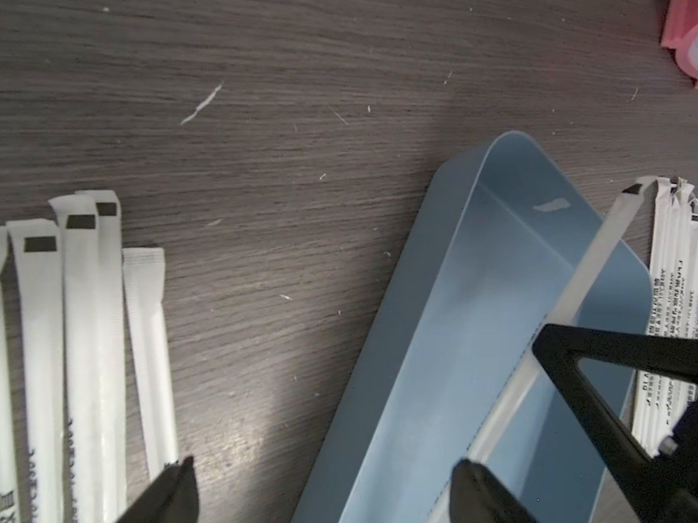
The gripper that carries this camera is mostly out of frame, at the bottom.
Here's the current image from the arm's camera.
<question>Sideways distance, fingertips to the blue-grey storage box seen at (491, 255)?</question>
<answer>Something like 107 mm right.</answer>
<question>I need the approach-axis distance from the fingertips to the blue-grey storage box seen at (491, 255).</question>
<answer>156 mm from the fingertips.</answer>
